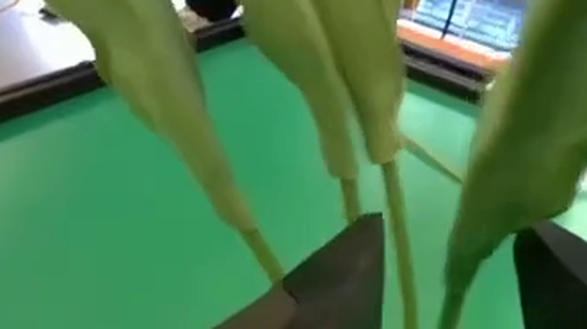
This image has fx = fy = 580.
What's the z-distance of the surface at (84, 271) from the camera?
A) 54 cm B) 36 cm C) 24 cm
B
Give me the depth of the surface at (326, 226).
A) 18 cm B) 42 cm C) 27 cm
B
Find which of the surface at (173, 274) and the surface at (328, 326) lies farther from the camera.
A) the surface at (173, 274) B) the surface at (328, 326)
A
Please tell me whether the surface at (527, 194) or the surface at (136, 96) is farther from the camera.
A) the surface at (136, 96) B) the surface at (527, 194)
A
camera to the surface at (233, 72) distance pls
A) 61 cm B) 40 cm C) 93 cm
A
